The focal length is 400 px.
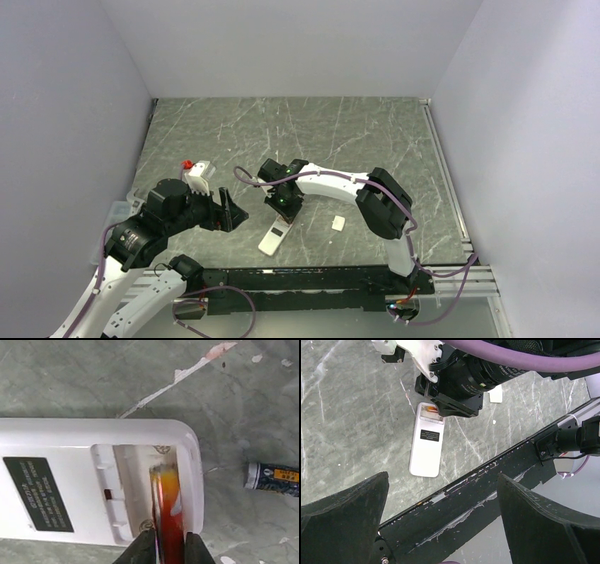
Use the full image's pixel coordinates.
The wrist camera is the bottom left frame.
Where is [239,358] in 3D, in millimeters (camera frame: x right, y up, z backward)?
(28, 29, -126)

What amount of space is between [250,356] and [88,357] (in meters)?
0.053

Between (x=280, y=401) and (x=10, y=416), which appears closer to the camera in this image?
(x=280, y=401)

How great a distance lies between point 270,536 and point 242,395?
0.221 feet

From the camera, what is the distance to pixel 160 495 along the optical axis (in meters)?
0.133

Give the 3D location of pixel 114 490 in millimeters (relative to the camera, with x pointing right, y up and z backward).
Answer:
(-12, -14, -146)

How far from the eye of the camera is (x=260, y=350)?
0.123 meters

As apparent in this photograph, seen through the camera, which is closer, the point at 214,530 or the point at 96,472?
the point at 96,472

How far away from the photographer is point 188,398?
137mm

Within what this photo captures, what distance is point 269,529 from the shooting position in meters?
0.163

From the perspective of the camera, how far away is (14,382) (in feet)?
0.488

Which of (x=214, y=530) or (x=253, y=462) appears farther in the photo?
(x=214, y=530)

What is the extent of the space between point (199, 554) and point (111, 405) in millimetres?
63

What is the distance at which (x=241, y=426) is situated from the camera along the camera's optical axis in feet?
0.455

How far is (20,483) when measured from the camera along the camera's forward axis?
0.151m

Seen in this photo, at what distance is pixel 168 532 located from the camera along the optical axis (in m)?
0.137

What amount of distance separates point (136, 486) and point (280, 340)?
0.225 ft

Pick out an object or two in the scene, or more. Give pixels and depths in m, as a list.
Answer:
- orange battery [167, 500]: 0.133 m
